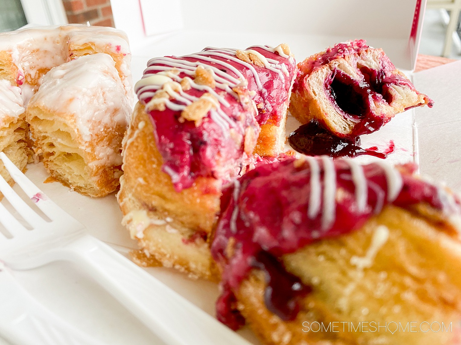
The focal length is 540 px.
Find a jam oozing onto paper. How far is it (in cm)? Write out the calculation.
Pixel: (327, 143)
Edges: (289, 136), (386, 155)
Size in the image = √((386 - 289)² + (155 - 136)²) = 99 px
Actual size ≈ 4.3 cm
Distance = focal length × actual size / size in the image = 540 × 4.3 / 99 = 23.5 cm
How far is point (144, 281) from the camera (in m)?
0.15
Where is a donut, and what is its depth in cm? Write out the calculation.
Pixel: (196, 145)
Edges: (139, 263), (252, 46)
Size in the image = √((252 - 139)² + (263 - 46)²) = 245 px
Actual size ≈ 7.7 cm
Distance = focal length × actual size / size in the image = 540 × 7.7 / 245 = 17.0 cm
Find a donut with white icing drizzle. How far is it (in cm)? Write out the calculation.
Pixel: (224, 94)
Edges: (155, 122), (295, 73)
Size in the image = √((295 - 155)² + (122 - 73)²) = 148 px
Actual size ≈ 5.0 cm
Distance = focal length × actual size / size in the image = 540 × 5.0 / 148 = 18.2 cm
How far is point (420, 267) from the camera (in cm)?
12.5
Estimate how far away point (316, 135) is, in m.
0.24
